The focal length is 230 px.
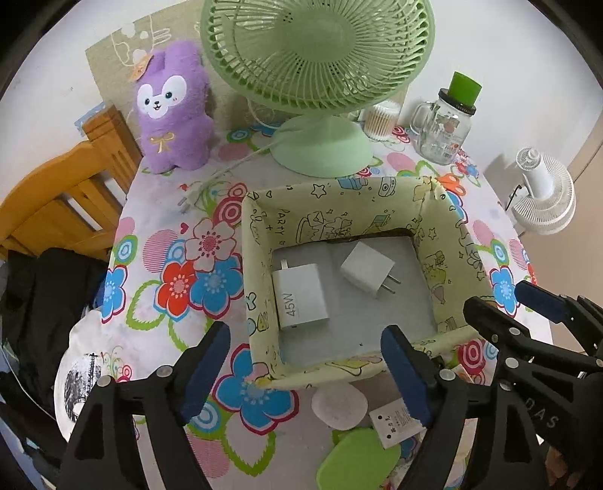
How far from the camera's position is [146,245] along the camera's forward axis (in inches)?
10.62

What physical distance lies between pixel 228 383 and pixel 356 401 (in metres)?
0.127

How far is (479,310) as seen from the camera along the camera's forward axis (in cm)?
11.0

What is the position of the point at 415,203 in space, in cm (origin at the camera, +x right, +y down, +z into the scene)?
(12.0, -6.4, 22.2)

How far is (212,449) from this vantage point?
0.554ft

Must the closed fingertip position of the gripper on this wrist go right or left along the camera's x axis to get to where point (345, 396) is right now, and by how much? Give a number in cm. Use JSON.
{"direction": "right", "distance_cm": 4.0}

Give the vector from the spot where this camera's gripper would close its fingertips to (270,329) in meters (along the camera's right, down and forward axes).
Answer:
(-0.023, 0.013, 0.029)

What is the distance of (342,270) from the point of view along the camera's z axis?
0.233 meters

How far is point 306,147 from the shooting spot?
12.84 inches

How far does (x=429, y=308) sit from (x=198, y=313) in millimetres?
261

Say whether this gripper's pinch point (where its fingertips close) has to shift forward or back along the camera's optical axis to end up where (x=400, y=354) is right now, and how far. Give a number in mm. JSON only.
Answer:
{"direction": "back", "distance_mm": 43}

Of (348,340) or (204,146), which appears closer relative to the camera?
(348,340)

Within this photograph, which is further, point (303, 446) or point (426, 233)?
point (426, 233)

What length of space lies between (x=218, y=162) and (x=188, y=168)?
0.174 feet

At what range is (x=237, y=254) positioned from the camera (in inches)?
10.47

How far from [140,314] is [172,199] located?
0.584 ft

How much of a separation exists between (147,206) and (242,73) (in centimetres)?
25.2

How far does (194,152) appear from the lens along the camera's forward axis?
307 mm

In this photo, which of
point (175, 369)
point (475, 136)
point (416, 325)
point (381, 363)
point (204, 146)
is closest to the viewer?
point (175, 369)

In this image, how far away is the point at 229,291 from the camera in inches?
9.72

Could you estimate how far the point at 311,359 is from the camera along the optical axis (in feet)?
0.692

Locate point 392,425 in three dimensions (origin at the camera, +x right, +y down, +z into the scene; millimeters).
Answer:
(83, 152, 166)

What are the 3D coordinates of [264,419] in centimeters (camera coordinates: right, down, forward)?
(-3.9, 15.5, 18.9)

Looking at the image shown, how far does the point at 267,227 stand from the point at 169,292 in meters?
0.147

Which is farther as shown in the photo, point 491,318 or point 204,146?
point 204,146

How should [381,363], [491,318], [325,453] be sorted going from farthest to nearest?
[325,453], [381,363], [491,318]

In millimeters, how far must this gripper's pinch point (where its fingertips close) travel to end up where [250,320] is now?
35
